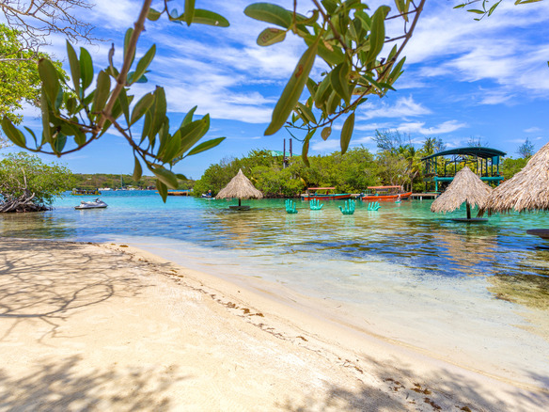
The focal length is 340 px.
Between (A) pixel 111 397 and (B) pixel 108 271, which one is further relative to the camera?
(B) pixel 108 271

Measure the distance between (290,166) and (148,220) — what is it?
89.6 ft

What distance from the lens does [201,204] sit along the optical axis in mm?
36973

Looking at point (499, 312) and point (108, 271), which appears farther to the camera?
point (108, 271)

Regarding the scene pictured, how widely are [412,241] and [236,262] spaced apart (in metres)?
5.77

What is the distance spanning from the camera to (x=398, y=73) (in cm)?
106

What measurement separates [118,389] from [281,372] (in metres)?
1.21

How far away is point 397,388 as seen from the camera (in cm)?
267

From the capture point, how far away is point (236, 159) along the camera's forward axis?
53482 mm

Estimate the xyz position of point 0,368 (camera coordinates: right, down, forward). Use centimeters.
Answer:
(-201, 119, 249)

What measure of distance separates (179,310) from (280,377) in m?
1.87

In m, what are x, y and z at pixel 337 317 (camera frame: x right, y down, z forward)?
(0.86, 1.50, 4.51)

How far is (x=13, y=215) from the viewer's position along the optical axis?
21.8 m

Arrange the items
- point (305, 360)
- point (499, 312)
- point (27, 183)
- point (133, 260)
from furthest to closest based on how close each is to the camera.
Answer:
1. point (27, 183)
2. point (133, 260)
3. point (499, 312)
4. point (305, 360)

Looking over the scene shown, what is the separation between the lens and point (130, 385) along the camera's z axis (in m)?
2.40

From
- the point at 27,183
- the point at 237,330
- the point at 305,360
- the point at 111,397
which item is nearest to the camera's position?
the point at 111,397

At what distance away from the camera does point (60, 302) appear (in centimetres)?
402

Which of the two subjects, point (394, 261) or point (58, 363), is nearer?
point (58, 363)

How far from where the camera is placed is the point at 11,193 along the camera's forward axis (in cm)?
2364

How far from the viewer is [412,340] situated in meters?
3.78

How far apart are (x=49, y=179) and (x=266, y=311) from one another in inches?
1055

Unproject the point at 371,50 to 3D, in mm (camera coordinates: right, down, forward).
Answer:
(237, -377, 811)

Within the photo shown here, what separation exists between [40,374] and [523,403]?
12.0 feet
